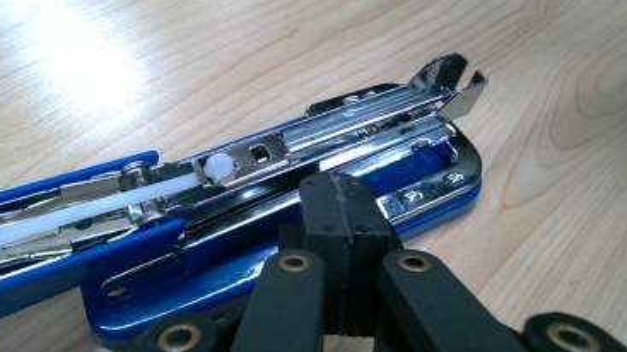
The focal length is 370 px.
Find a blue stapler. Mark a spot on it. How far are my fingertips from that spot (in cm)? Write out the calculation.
Where the fingertips would meet: at (327, 206), depth ≈ 11.2 cm
Blue stapler: at (144, 229), depth ≈ 8.7 cm
Forward = object depth - fingertip depth = 8.7 - 11.2 = -2.5 cm
Right of the fingertips ≈ -4.5 cm
Down from the fingertips ≈ 0.5 cm
Straight-line distance = √(forward² + right² + down²) = √((-2.5)² + (-4.5)² + 0.5²) = 5.2 cm
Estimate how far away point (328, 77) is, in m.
0.171
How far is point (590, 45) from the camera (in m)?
0.202
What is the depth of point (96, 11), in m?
0.188
